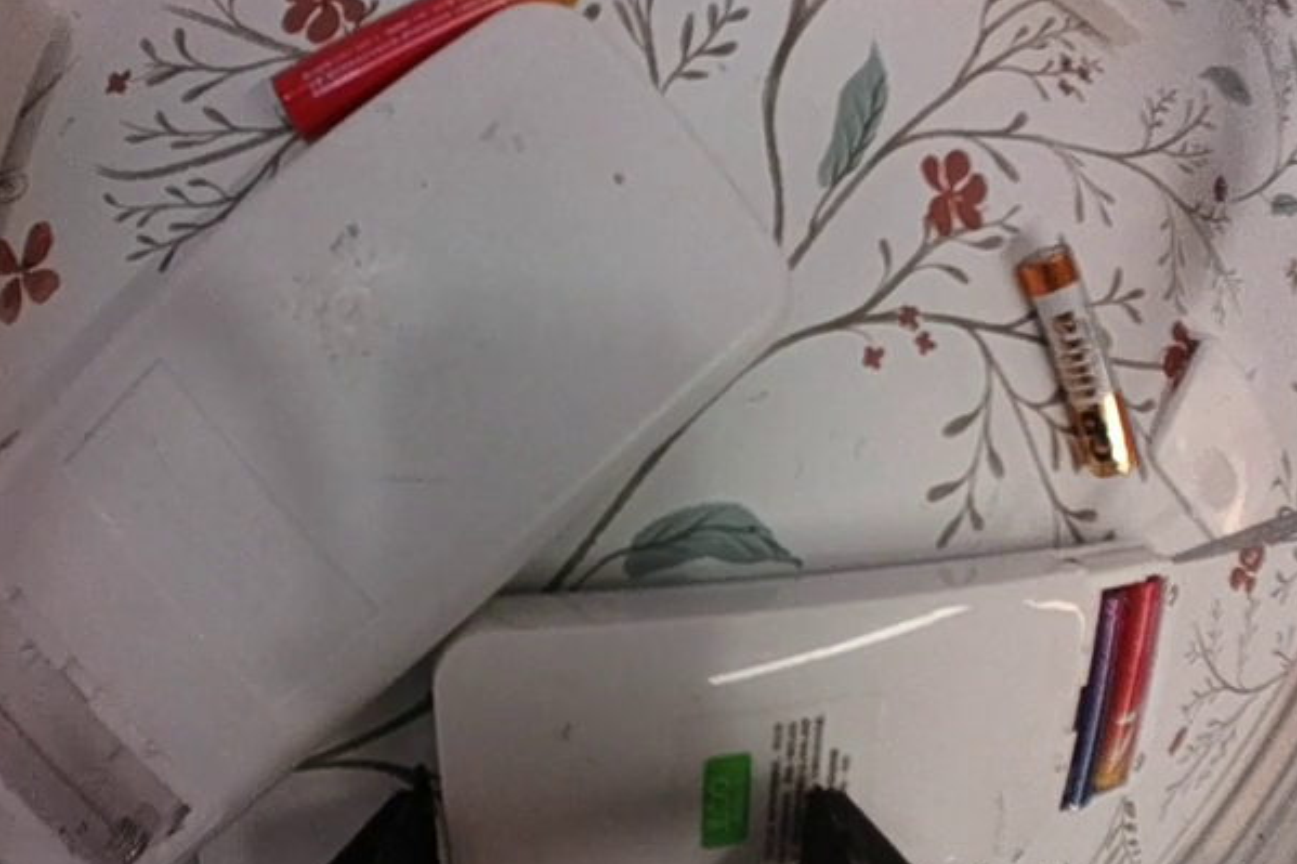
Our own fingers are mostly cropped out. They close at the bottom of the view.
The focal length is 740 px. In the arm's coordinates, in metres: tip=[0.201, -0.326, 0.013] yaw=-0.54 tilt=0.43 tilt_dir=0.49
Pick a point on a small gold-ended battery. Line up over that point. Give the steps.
Small gold-ended battery: pixel (1051, 282)
Where the gripper would land: (618, 825)
Offset right in the picture ≈ 0.077 m
Offset up in the picture ≈ 0.079 m
Picture right, in the arm's axes = (cos(yaw), sin(yaw)) = (cos(-0.54), sin(-0.54)) = (0.858, -0.514)
Picture up, in the arm's axes = (-sin(yaw), cos(yaw)) = (0.514, 0.858)
Move = offset right × picture right + offset up × picture up = 0.077 × (0.858, -0.514) + 0.079 × (0.514, 0.858) = (0.107, 0.028) m
Goal = tip + move = (0.201, -0.326) + (0.107, 0.028) = (0.308, -0.298) m
Length of the move = √(0.107² + 0.028²) = 0.111 m
Lined up already (within 0.02 m)? 0.111 ≥ 0.02, so no
